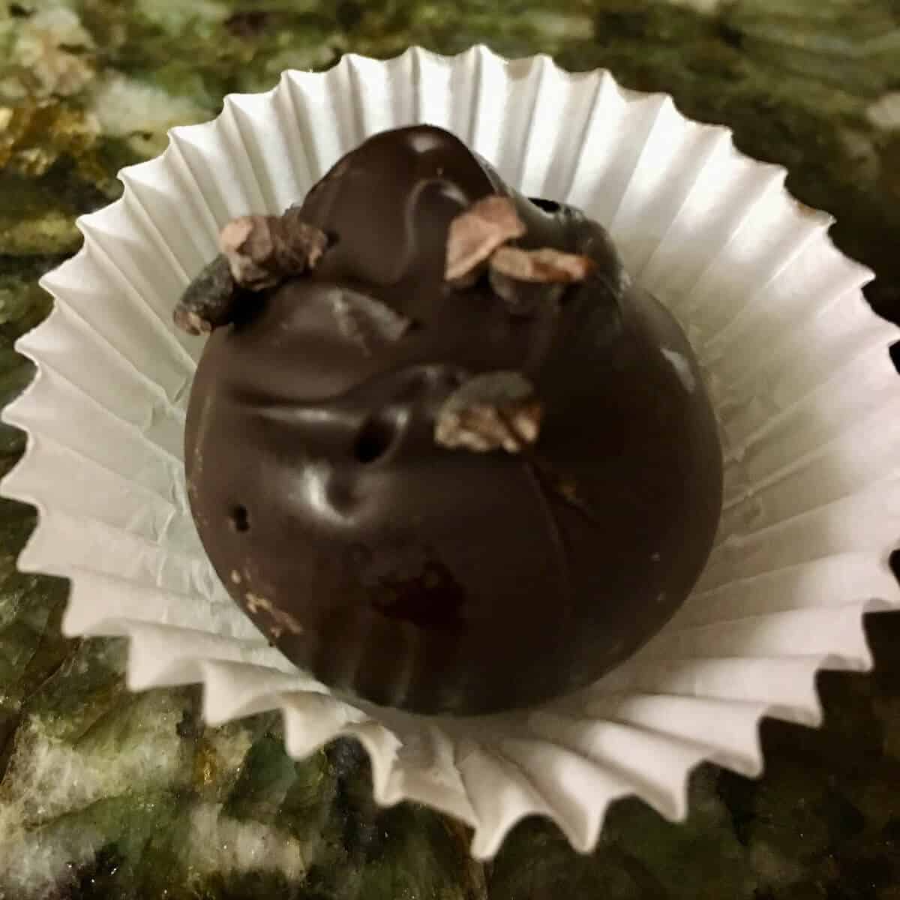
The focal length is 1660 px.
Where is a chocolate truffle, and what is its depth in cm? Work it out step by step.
Position in the image: (446, 436)
Endpoints: (302, 202), (590, 679)
Span in the image = √((590 - 302)² + (679 - 202)²) = 557 px
Actual span ≈ 3.0 cm
Depth = focal length · actual span / span in the image = 1660 · 3.0 / 557 = 8.9 cm
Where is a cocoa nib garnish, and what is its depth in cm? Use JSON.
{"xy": [248, 266], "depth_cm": 8.9}
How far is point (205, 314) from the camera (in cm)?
9.0
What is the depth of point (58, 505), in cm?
9.8
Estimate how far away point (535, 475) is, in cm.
8.6
